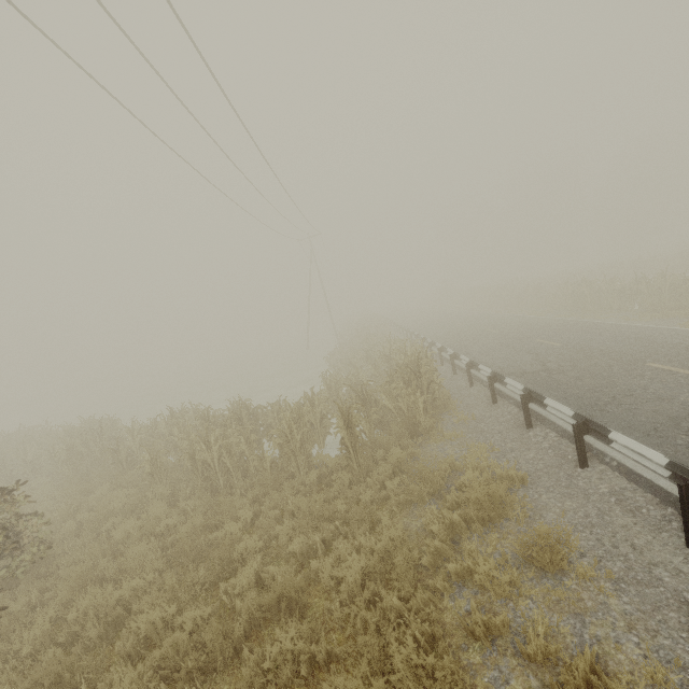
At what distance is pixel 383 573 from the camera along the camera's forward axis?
512cm

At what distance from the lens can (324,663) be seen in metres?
4.11

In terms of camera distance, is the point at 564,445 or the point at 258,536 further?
the point at 564,445

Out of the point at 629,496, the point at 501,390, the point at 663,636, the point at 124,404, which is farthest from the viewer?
the point at 124,404

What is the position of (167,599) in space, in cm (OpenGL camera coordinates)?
(-273, -393, -532)

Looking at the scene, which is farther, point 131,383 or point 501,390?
point 131,383

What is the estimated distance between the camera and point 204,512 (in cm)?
822

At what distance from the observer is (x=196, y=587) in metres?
5.48

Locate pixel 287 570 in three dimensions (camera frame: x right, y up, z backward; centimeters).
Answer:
(-92, -366, -559)

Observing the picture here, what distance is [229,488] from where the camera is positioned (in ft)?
29.5

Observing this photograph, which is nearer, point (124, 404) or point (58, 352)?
point (124, 404)

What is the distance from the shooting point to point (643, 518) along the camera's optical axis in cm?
493

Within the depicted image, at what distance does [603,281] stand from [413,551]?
806 inches

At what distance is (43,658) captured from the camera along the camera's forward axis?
4992 mm

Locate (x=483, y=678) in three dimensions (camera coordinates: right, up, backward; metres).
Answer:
(1.44, -3.46, -3.56)

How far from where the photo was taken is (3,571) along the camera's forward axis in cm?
671

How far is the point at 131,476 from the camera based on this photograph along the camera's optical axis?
10750 mm

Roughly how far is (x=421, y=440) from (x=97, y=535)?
339 inches

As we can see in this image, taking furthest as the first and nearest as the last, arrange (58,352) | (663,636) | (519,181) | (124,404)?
1. (58,352)
2. (519,181)
3. (124,404)
4. (663,636)
